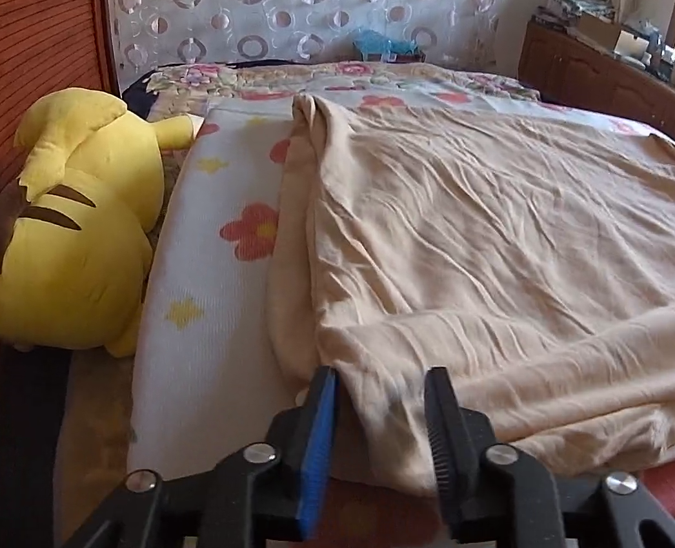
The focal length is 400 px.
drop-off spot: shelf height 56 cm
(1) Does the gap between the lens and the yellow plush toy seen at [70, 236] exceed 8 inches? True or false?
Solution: True
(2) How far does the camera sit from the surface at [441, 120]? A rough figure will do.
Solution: 14 inches
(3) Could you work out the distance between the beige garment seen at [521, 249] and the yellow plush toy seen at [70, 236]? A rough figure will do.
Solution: 17 inches
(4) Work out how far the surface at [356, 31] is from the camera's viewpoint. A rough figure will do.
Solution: 72 inches
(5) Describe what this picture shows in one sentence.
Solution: A black gripper reaches toward a crumpled beige cloth spread on a bed, with a yellow plush toy lying to the left.
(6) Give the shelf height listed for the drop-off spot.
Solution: The shelf height is 56 cm.
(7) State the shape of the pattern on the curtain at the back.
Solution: The pattern is made of round rings and circles.
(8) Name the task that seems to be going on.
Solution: Folding or straightening a cloth
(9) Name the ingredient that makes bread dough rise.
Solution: Yeast
